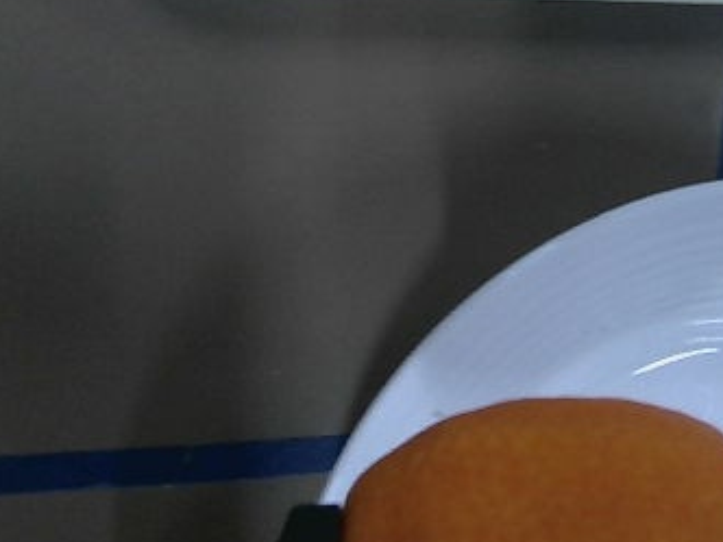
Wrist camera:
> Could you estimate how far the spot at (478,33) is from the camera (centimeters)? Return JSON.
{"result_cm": 22.9}
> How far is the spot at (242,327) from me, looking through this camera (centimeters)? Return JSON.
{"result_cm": 23.9}
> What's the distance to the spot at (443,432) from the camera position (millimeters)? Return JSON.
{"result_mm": 172}
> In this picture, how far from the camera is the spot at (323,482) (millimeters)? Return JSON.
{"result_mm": 251}
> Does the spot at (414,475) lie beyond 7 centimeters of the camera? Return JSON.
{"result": true}
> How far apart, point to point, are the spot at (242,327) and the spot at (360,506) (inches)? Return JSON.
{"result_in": 3.3}
